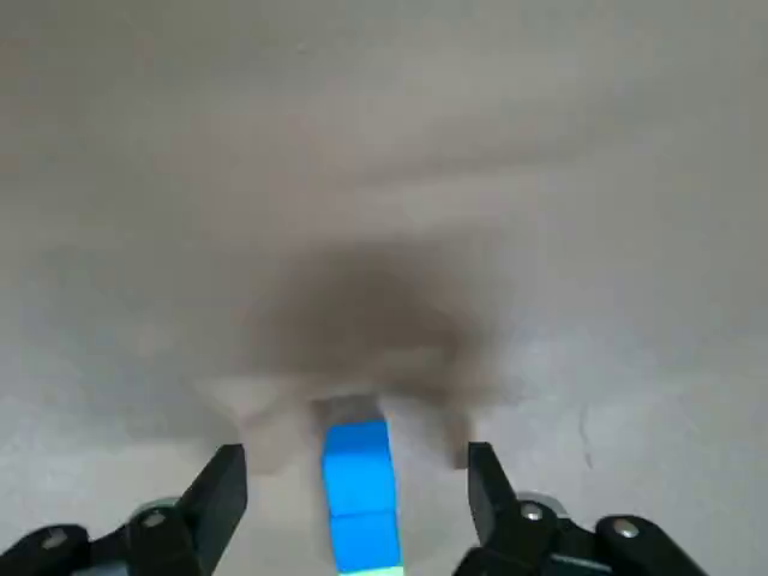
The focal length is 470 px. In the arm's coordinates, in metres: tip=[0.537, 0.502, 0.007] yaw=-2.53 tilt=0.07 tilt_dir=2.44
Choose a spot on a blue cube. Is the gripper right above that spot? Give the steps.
Blue cube: at (357, 479)
Where the gripper would land: (360, 452)
Error right in the picture ≈ 0.000 m
Error up in the picture ≈ 0.003 m
Picture right, in the arm's axes = (cos(yaw), sin(yaw)) = (cos(-2.53), sin(-2.53)) = (-0.819, -0.574)
Picture up, in the arm's axes = (-sin(yaw), cos(yaw)) = (0.574, -0.819)
Move = error right × picture right + error up × picture up = 0.000 × (-0.819, -0.574) + 0.003 × (0.574, -0.819) = (0.002, -0.002) m
New position = tip + move = (0.537, 0.502) + (0.002, -0.002) = (0.539, 0.500) m
Distance to move = √(0.002² + (-0.002)²) = 0.003 m
Lined up (within 0.02 m)? 0.003 < 0.02, so yes
